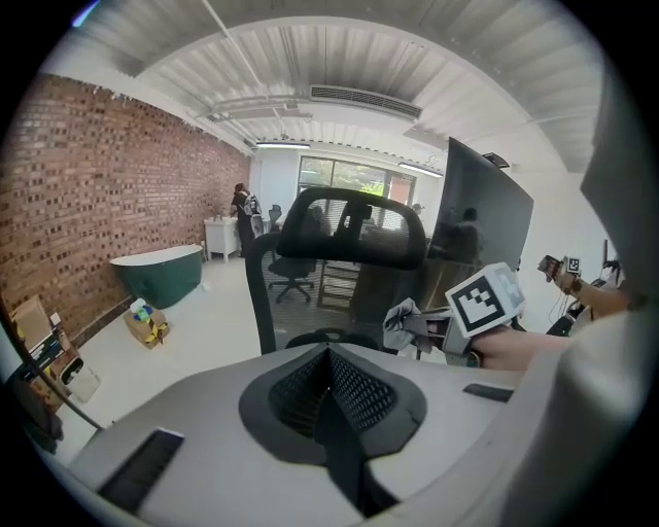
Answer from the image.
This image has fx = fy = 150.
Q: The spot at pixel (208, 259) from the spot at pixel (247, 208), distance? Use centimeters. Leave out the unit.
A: 127.5
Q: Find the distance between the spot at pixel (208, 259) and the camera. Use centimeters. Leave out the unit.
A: 258.9
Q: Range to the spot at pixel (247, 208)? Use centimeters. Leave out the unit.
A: 279.7
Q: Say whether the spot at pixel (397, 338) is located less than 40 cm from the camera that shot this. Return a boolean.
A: True
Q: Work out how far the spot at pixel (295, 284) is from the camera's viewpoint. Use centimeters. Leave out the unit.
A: 38.6
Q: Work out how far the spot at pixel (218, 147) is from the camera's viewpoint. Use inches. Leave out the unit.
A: 88.7
